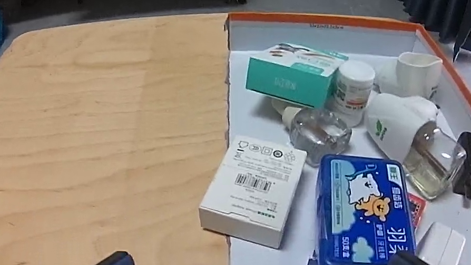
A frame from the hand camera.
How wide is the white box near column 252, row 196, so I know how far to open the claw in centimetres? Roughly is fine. 6
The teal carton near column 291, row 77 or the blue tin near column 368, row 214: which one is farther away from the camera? teal carton
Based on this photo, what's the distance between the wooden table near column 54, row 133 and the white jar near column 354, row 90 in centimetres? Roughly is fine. 28
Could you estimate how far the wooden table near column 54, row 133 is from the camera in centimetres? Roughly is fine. 34
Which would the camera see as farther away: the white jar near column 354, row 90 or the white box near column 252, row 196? white jar
